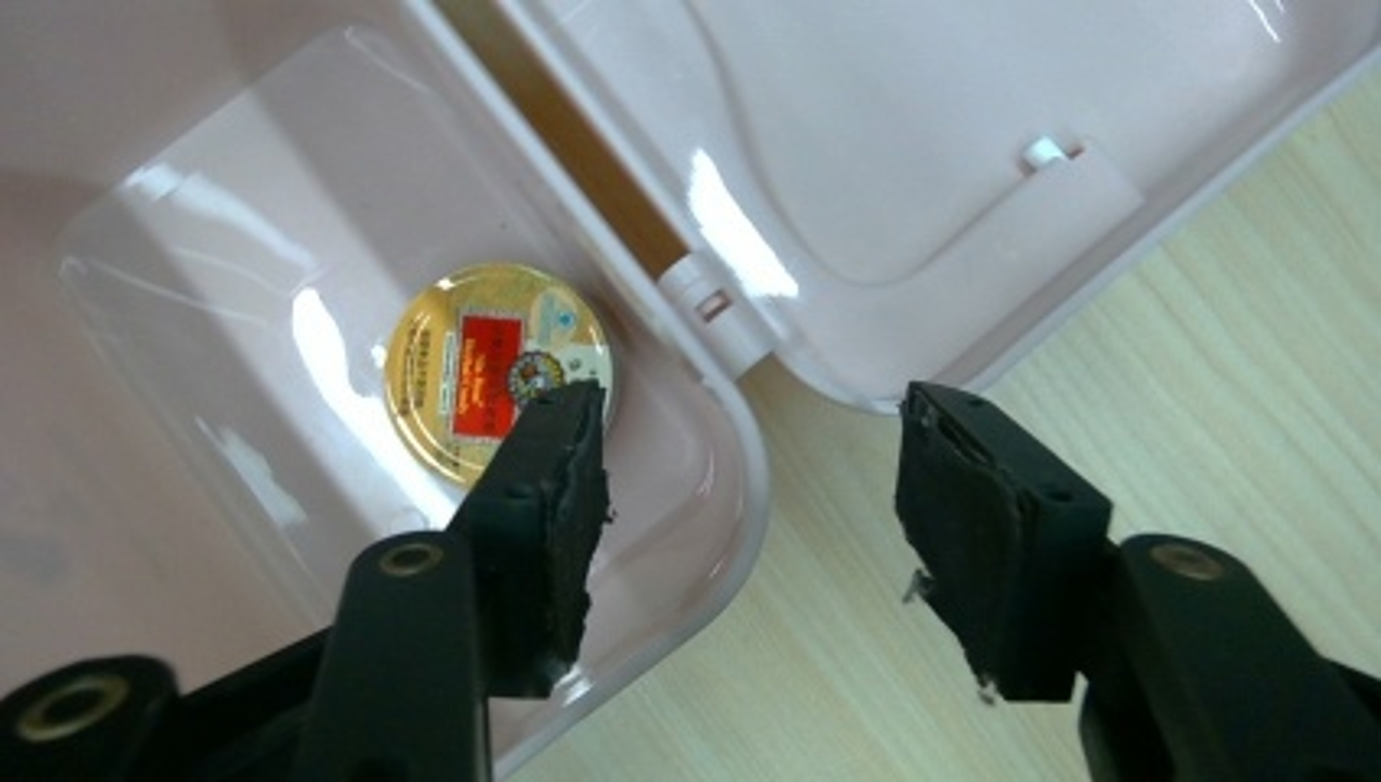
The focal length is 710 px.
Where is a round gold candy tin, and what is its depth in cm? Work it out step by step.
Position in the image: (499, 337)
Edges: (393, 413), (595, 314)
Apparent span = sqrt((595 - 393)**2 + (413 - 314)**2) = 225 px
Physical span ~ 6.7 cm
Distance = focal length * physical span / apparent span = 710 * 6.7 / 225 = 21.1 cm
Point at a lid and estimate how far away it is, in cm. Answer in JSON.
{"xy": [907, 164], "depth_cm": 22.9}
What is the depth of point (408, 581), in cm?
6.4
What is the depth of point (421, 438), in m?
0.211
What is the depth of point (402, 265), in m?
0.238
